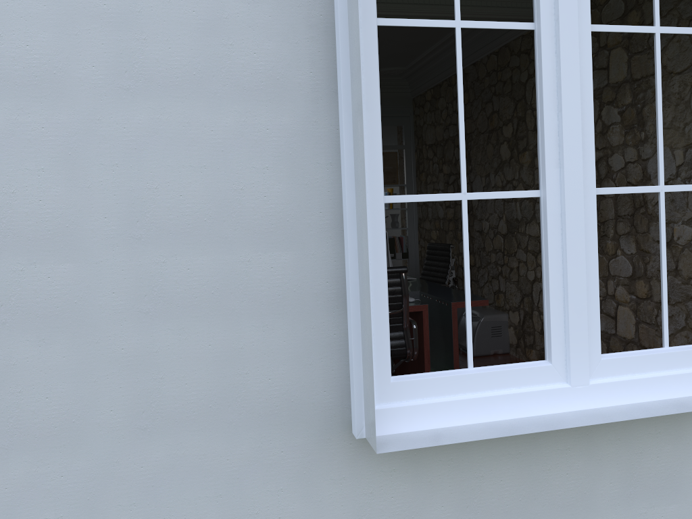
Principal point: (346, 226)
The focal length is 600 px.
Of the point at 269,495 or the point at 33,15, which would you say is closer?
the point at 33,15

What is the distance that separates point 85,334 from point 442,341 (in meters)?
2.85

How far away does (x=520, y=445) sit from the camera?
2.08 m

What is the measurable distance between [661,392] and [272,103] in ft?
5.35

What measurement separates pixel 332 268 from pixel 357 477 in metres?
0.69

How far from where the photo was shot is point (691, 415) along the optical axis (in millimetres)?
2231

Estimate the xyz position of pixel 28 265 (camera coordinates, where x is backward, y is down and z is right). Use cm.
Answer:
(-173, 11, -92)

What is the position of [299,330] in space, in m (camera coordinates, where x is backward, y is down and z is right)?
(-1.90, 0.33, -0.15)

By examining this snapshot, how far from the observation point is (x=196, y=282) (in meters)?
1.83

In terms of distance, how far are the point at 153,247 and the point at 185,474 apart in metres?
0.70

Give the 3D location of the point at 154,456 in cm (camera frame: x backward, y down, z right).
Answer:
(-181, 70, -58)

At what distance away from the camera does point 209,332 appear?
1.84 meters

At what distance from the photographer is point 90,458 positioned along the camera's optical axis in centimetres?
177

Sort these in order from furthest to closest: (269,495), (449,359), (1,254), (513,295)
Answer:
(513,295), (449,359), (269,495), (1,254)

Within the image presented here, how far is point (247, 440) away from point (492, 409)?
78 centimetres

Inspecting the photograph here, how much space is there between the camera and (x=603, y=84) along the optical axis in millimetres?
4015

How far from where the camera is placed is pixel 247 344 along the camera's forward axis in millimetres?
1868

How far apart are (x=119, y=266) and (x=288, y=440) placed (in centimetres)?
75

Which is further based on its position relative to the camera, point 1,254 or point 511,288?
point 511,288

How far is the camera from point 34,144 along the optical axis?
5.66 ft

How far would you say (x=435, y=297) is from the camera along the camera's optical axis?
168 inches

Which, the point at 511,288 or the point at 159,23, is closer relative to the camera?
the point at 159,23

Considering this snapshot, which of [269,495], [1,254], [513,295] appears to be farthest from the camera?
[513,295]
